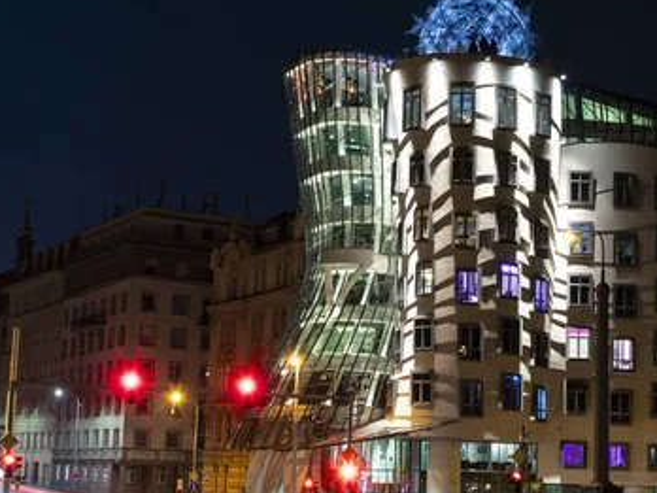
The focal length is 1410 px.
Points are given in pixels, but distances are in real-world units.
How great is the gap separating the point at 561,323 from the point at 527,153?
374 inches

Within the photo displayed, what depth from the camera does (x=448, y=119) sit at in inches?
2901

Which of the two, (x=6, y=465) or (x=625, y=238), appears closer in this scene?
(x=6, y=465)

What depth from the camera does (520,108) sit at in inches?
2938

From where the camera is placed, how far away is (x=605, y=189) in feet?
256

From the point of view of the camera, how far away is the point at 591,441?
74813 millimetres

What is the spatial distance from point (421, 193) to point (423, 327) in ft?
23.5

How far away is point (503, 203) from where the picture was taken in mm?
73274

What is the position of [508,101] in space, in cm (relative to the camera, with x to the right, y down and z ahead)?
(953, -768, 7451)

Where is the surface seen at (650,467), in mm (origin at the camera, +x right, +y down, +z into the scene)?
(17512, 12013, 76266)

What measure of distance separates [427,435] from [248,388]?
23758 millimetres

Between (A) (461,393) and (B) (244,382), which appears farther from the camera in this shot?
(A) (461,393)

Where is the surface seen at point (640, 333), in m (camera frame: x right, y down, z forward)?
(17.25, 4.79, 77.54)

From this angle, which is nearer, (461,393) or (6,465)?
(6,465)

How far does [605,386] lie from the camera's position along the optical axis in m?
46.6

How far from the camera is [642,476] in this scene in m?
76.0

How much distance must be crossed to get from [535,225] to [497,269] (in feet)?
12.5

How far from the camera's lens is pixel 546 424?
243ft

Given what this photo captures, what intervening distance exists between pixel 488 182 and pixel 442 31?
9.72 m

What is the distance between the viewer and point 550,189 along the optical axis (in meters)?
76.1

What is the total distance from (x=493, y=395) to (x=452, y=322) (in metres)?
4.29
